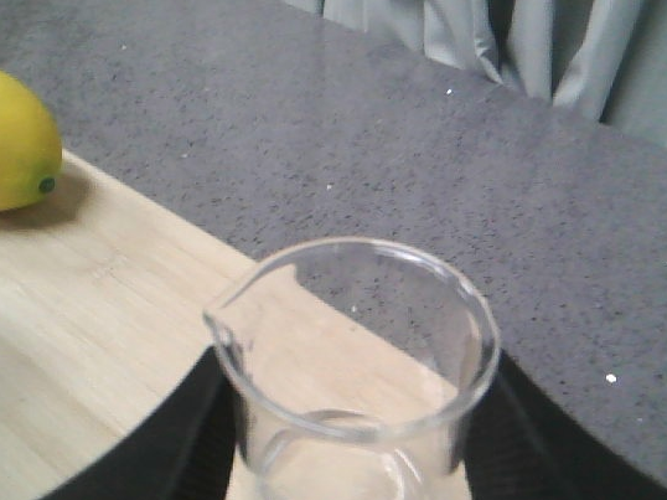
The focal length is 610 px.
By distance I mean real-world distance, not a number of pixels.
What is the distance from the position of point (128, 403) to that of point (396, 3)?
440mm

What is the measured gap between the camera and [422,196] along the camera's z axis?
0.37 metres

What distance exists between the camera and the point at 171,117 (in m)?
0.41

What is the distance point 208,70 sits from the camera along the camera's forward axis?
477 millimetres

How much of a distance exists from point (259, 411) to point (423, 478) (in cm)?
3.8

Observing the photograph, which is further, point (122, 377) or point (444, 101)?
point (444, 101)

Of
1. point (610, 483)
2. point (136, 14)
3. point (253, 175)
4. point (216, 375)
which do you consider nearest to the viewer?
point (610, 483)

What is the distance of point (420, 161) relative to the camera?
1.323 ft

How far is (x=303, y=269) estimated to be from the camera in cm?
12.2

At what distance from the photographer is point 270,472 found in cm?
11.2

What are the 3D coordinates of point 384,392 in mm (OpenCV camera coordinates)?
(12, 32, 137)

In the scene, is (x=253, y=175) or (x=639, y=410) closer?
(x=639, y=410)

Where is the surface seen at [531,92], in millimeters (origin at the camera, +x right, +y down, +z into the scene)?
(166, -132, 501)

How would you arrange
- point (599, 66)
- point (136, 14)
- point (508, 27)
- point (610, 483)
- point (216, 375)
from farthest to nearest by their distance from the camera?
point (136, 14)
point (508, 27)
point (599, 66)
point (216, 375)
point (610, 483)

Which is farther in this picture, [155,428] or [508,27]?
[508,27]

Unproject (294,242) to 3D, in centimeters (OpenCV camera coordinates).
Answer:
(-2.1, -0.4, 32.6)

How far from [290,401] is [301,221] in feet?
0.71

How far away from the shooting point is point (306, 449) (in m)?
0.10

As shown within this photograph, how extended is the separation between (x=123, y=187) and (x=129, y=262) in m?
0.06

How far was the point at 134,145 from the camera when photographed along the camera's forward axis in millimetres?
384

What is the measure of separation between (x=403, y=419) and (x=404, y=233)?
0.21m

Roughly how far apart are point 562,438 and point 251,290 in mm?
60

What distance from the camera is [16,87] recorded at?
0.911ft
